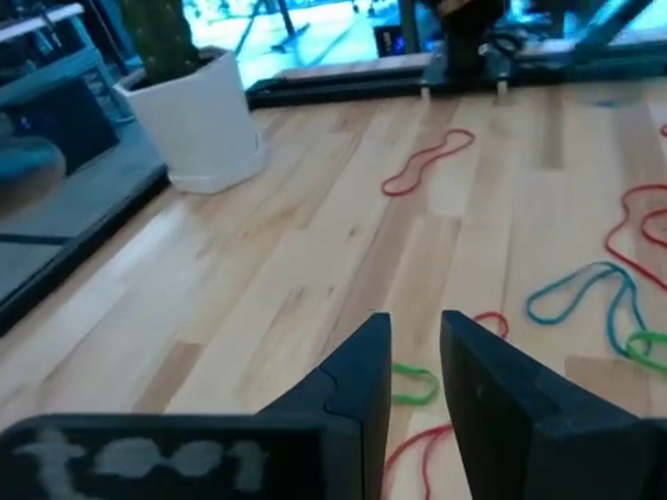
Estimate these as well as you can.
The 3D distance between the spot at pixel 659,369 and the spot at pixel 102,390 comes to 388 millimeters.
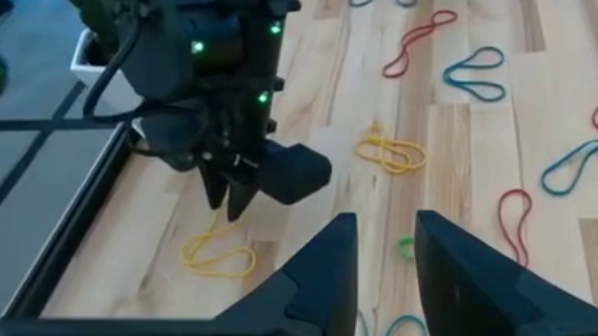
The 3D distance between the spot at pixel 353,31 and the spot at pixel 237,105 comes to 336 millimeters.
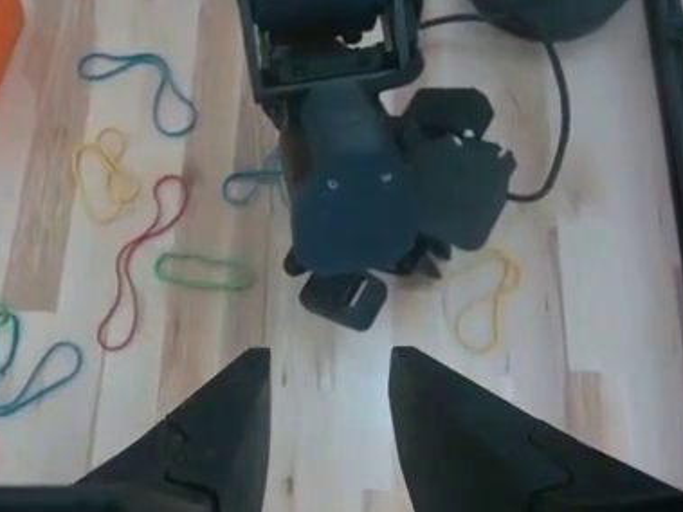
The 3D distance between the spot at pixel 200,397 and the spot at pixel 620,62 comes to 560 millimeters.
